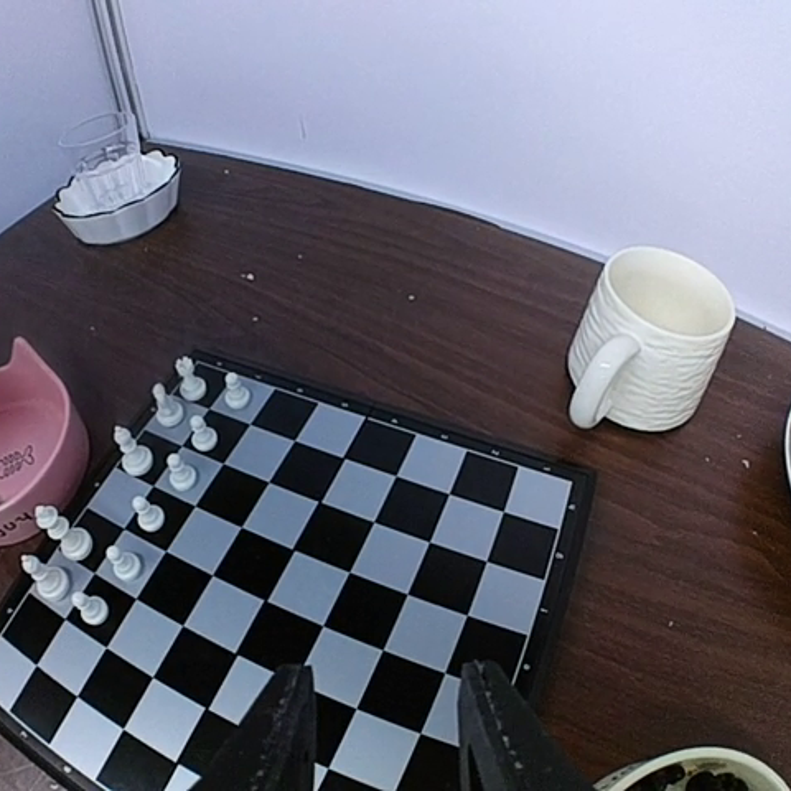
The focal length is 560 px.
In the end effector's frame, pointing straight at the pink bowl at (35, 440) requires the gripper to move down.
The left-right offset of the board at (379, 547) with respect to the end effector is 2mm to the left.
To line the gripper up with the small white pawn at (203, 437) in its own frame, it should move 107mm to the left and 68mm down.
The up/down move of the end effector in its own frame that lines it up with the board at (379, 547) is 101mm down.
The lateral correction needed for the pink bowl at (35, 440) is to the left.
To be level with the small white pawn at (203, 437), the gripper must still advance 222mm.
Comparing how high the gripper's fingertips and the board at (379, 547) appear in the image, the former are lower.
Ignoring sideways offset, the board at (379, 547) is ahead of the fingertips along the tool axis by 164mm.
